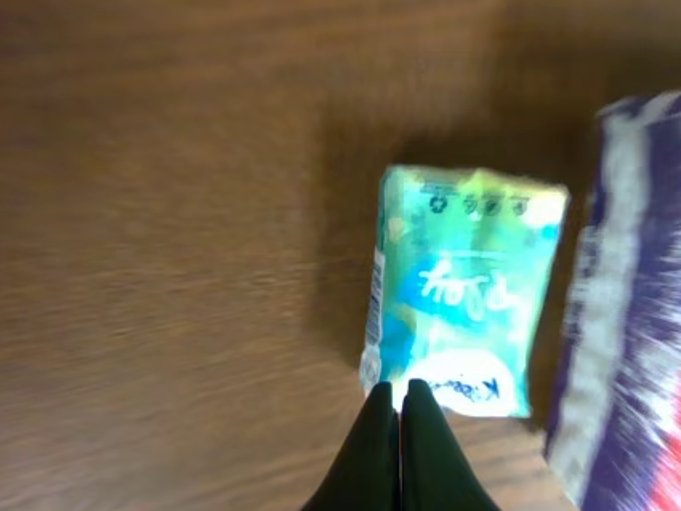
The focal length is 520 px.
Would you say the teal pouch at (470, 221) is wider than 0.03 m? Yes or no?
Yes
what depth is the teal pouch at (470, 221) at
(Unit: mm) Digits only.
145
